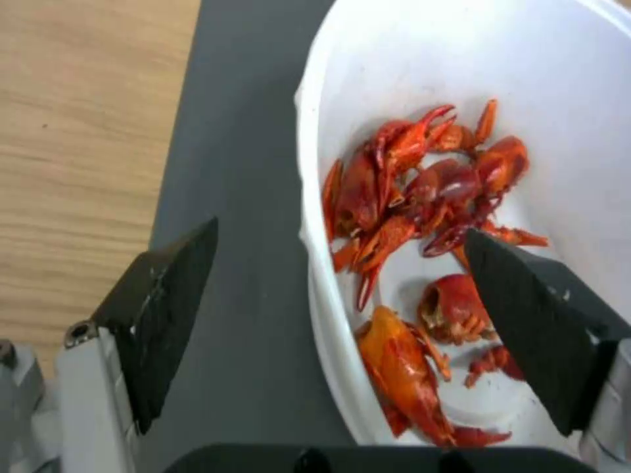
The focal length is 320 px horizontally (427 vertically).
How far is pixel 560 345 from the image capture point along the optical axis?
80 millimetres

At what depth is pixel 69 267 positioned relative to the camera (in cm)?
17.5

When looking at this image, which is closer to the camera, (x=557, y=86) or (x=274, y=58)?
(x=557, y=86)

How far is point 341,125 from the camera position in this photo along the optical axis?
17.4 cm

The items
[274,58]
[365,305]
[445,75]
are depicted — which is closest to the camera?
[365,305]

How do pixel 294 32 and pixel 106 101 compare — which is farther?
pixel 294 32

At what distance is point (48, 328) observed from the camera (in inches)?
6.43

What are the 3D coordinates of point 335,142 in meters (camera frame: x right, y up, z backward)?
(0.010, 0.039, -0.175)

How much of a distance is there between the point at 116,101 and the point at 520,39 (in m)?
0.26

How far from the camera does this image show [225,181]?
0.21 metres

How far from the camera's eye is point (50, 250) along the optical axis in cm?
17.6

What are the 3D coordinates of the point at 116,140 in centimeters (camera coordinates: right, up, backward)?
(-13.1, 4.7, -20.4)

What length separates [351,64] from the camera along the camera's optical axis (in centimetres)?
16.1

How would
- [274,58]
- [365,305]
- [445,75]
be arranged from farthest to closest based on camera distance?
1. [274,58]
2. [445,75]
3. [365,305]

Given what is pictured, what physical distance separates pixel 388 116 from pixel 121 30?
20.2 centimetres

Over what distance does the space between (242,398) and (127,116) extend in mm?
159

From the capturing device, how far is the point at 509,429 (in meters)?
0.18

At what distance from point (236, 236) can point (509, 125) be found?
18.4cm

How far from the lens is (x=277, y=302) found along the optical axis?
0.19 metres

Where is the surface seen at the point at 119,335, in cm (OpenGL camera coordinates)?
(-4.7, -1.8, -7.4)

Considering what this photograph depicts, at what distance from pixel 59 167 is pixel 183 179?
0.241ft

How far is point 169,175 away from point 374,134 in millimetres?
131

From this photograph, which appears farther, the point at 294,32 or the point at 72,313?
the point at 294,32
